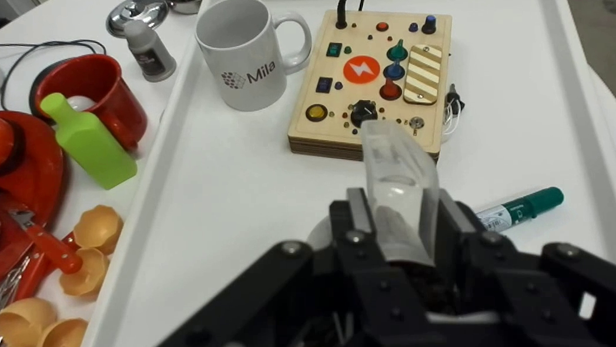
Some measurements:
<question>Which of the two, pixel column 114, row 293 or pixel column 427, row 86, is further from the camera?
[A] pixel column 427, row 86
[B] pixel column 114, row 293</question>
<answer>A</answer>
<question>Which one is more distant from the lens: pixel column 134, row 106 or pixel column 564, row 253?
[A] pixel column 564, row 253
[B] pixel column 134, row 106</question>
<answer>B</answer>
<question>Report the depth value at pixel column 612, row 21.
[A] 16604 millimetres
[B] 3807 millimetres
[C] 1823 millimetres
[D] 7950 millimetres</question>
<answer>C</answer>
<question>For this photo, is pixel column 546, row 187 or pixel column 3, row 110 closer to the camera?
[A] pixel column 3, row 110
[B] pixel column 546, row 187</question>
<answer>B</answer>
